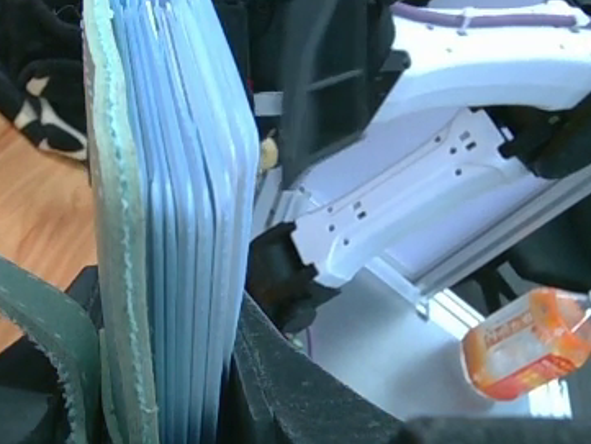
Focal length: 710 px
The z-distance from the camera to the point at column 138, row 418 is 89 mm.
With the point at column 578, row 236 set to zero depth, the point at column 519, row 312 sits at -1565 mm.
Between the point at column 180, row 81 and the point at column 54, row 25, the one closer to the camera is the point at column 180, row 81.
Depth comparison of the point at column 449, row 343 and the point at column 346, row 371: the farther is the point at column 449, row 343.
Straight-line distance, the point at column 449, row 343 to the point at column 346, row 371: 235 mm.
